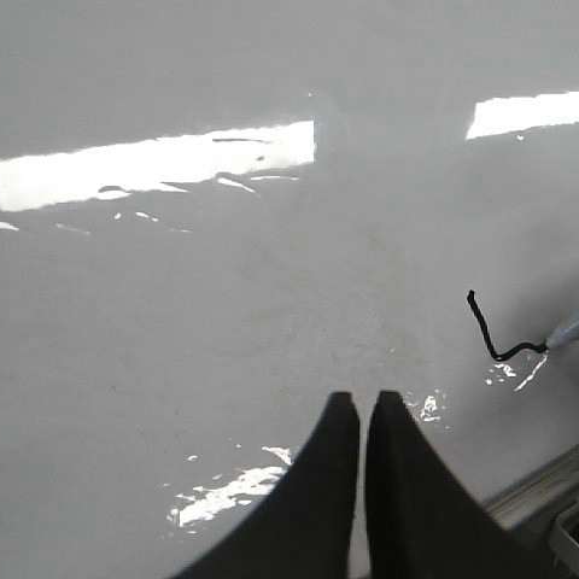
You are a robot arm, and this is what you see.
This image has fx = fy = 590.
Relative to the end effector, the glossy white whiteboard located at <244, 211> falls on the left.
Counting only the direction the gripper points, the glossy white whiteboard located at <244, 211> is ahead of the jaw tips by 7.3 inches.
